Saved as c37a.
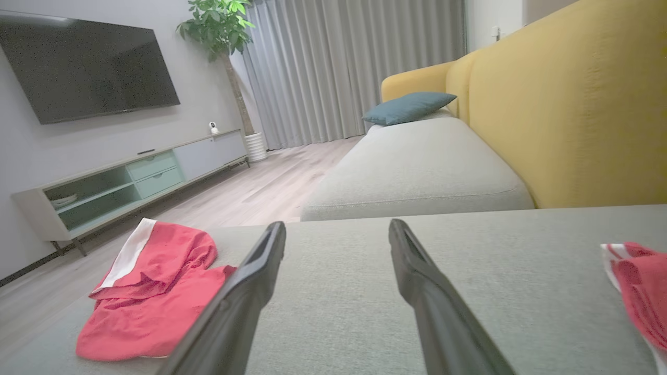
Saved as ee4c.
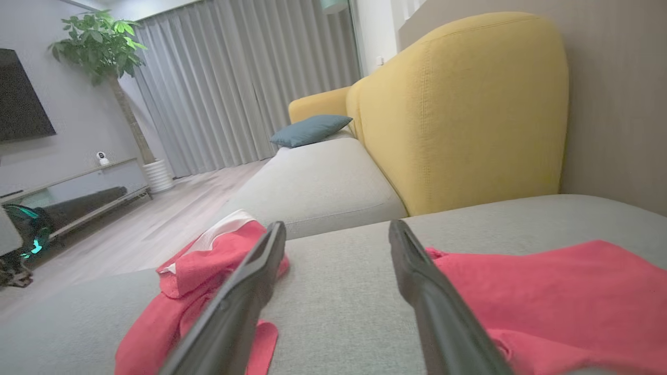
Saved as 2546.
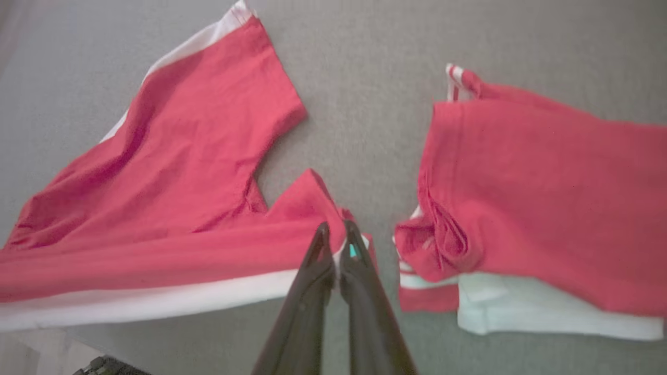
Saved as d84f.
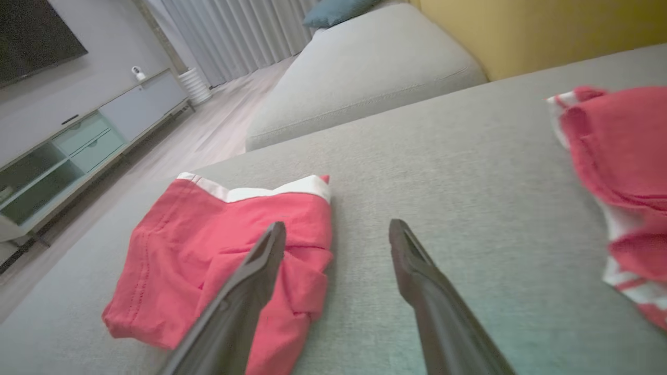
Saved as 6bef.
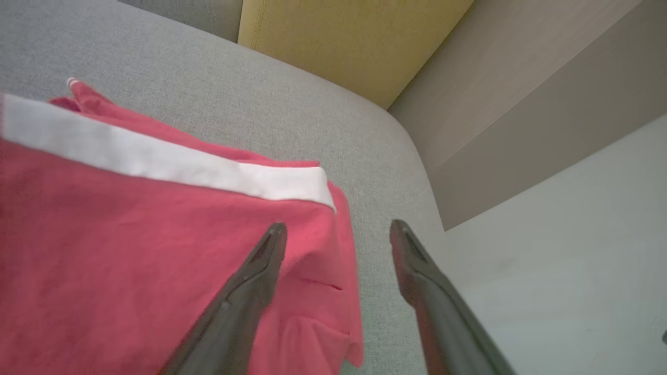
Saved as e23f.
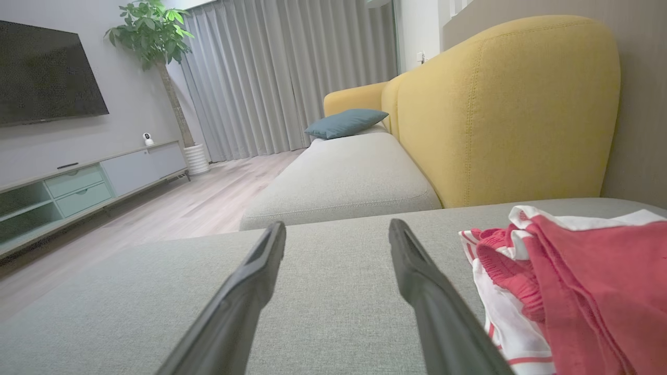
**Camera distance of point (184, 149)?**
I'd estimate 123.5in.

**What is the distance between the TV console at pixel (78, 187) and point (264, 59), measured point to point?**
approx 104.0in

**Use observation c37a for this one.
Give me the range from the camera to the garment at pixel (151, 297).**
Estimated at 13.8in.

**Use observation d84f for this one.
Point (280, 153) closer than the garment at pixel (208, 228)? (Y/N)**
N

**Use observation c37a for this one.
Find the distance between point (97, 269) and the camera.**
Roughly 55.6in.

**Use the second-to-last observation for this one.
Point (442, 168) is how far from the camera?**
Depth: 16.5in.

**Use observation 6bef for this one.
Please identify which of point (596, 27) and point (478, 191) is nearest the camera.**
I'd say point (596, 27).

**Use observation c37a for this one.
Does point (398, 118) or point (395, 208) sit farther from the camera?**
Point (398, 118) lies farther out.

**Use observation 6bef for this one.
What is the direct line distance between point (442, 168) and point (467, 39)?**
7.7in or so.

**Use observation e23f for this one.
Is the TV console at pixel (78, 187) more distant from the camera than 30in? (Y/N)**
Y

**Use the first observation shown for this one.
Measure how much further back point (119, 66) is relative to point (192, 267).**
That's about 68.0in.

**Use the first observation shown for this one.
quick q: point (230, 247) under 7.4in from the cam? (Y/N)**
N

